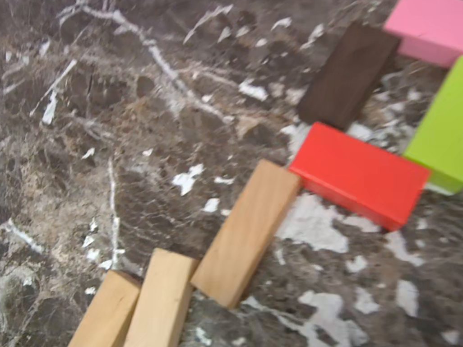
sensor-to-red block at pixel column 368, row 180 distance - 15.0 cm.
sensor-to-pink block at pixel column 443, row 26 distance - 16.2 cm.
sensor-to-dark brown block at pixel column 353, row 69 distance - 16.8 cm.
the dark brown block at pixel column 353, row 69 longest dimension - 6.1 cm.
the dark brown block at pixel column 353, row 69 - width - 3.0 cm.
